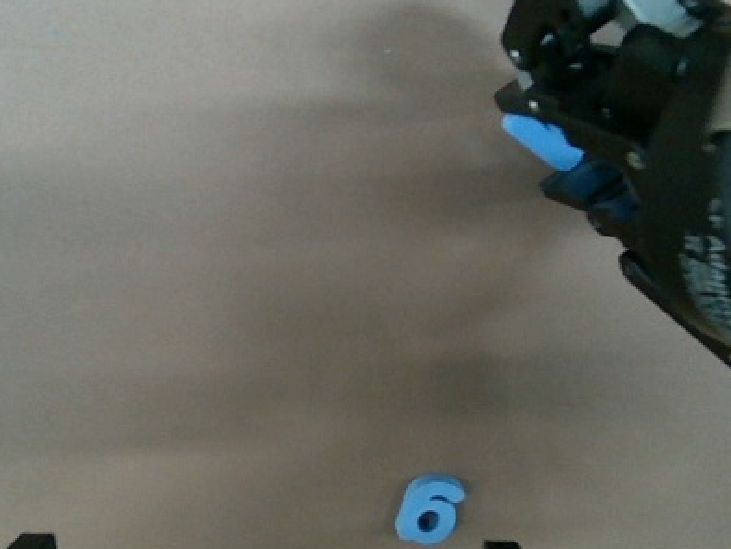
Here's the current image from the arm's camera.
Report the depth value at the spot at pixel <589, 399>.
[a] 62.6 cm [b] 15.8 cm [c] 31.5 cm
Answer:
[c] 31.5 cm
How far is the spot at pixel <2, 13> from the spot at pixel <702, 15>?
[a] 21.9 cm [b] 15.6 cm [c] 43.0 cm [d] 30.7 cm
Answer:
[a] 21.9 cm
whats closer to the camera the spot at pixel <2, 13> or the spot at pixel <307, 425>
[a] the spot at pixel <307, 425> [b] the spot at pixel <2, 13>
Answer:
[b] the spot at pixel <2, 13>
Estimate how far from the lens the spot at pixel <466, 405> is.
[a] 49.5 cm [b] 30.9 cm
Answer:
[b] 30.9 cm
Length of the straight line joining the spot at pixel <466, 405> and the spot at pixel <589, 399>?
[a] 5.3 cm [b] 3.4 cm
Answer:
[a] 5.3 cm
